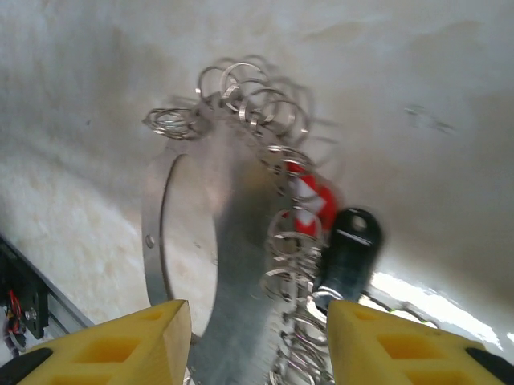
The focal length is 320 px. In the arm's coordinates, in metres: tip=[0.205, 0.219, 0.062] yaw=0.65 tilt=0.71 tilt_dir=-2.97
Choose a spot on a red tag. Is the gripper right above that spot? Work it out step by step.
Red tag: at (309, 192)
Where the gripper would land: (331, 265)
Offset right in the picture ≈ -0.011 m
Offset up in the picture ≈ 0.031 m
Picture right, in the arm's axes = (cos(yaw), sin(yaw)) = (cos(0.65), sin(0.65)) = (0.796, 0.605)
Picture up, in the arm's axes = (-sin(yaw), cos(yaw)) = (-0.605, 0.796)
Move = offset right * picture right + offset up * picture up = -0.011 * (0.796, 0.605) + 0.031 * (-0.605, 0.796) = (-0.028, 0.018) m
Target = tip + move = (0.205, 0.219) + (-0.028, 0.018) = (0.177, 0.237) m
Distance to move = sqrt((-0.028)^2 + 0.018^2) = 0.033 m
Lined up (within 0.02 m)? 0.033 >= 0.02, so no
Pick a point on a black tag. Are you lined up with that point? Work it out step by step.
Black tag: at (349, 249)
Where the gripper would land: (331, 265)
Offset right in the picture ≈ 0.007 m
Offset up in the picture ≈ 0.010 m
Picture right, in the arm's axes = (cos(yaw), sin(yaw)) = (cos(0.65), sin(0.65)) = (0.796, 0.605)
Picture up, in the arm's axes = (-sin(yaw), cos(yaw)) = (-0.605, 0.796)
Move = offset right * picture right + offset up * picture up = 0.007 * (0.796, 0.605) + 0.010 * (-0.605, 0.796) = (0.000, 0.012) m
Target = tip + move = (0.205, 0.219) + (0.000, 0.012) = (0.205, 0.231) m
Distance to move = sqrt(0.000^2 + 0.012^2) = 0.012 m
Lined up (within 0.02 m)? 0.012 < 0.02, so yes
